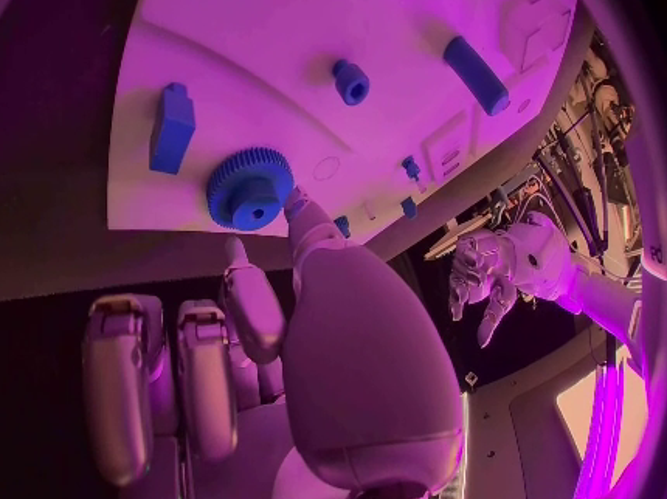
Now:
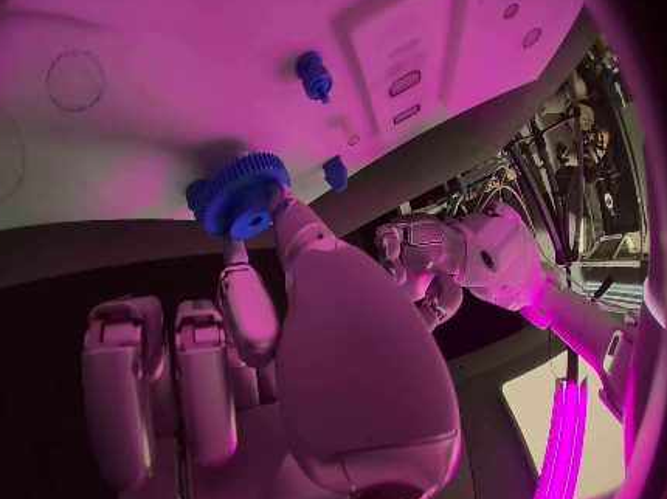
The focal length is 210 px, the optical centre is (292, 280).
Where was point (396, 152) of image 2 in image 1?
[445, 185]
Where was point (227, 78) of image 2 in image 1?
[377, 167]
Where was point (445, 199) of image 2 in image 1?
[489, 209]
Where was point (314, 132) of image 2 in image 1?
[402, 185]
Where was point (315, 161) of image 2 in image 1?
[399, 200]
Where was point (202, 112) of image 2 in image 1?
[362, 181]
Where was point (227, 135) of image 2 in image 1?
[366, 191]
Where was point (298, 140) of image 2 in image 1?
[394, 190]
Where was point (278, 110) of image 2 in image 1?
[390, 177]
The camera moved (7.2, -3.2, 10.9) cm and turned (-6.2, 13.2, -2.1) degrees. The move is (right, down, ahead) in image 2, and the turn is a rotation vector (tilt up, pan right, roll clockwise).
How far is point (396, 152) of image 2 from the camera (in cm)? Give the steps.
Same point in image 1: (445, 185)
Lens distortion: too large to triangulate
Depth by eye: about 21.6 cm
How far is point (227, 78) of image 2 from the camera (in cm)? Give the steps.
Same point in image 1: (377, 167)
Lens distortion: too large to triangulate
Depth by eye: about 7.4 cm
